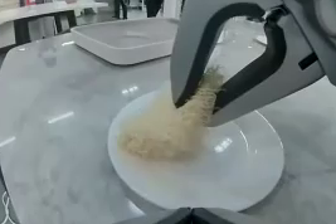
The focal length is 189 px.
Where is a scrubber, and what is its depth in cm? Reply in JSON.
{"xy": [161, 132], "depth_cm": 13.3}
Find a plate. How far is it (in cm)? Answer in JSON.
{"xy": [226, 167], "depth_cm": 14.6}
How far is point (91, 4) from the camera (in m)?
1.02
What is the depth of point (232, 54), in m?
0.41
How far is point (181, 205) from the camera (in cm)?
12.4
